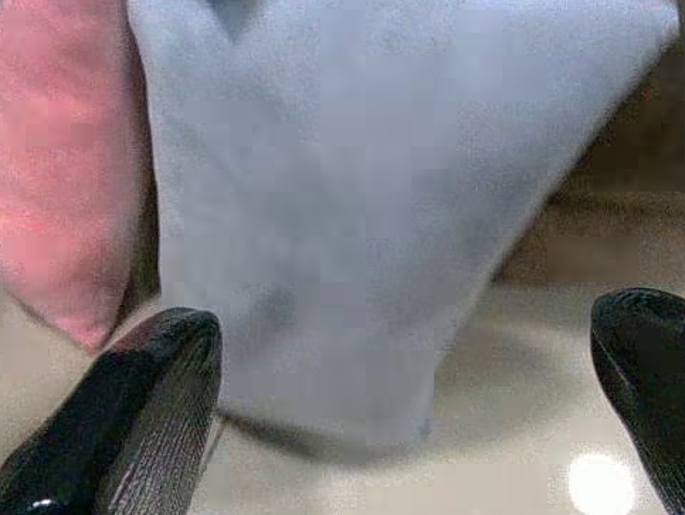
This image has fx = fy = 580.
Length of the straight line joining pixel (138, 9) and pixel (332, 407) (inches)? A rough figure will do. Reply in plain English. ~10 in
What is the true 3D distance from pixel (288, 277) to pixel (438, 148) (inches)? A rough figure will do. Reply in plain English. approx 4 in
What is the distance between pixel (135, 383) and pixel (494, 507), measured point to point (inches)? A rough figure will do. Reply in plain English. Close to 20 in.
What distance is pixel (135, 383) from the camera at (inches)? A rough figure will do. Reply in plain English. Somewhere near 3 in.
